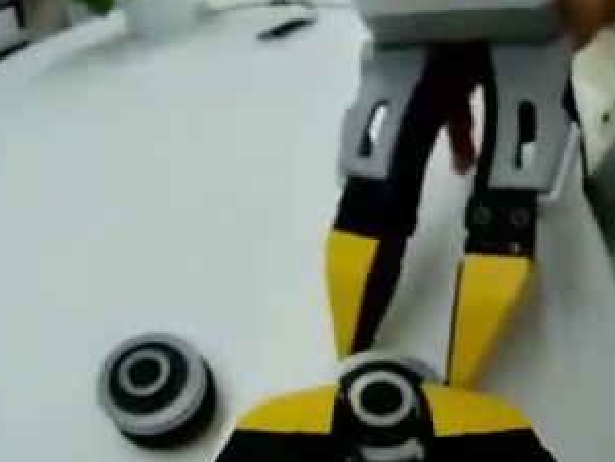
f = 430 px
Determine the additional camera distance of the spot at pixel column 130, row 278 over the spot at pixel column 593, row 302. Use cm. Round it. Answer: 5
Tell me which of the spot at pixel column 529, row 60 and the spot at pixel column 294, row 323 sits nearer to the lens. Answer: spot at pixel column 529, row 60
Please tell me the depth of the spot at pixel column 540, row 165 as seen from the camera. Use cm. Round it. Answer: 13
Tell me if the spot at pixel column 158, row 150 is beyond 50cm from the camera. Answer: No.
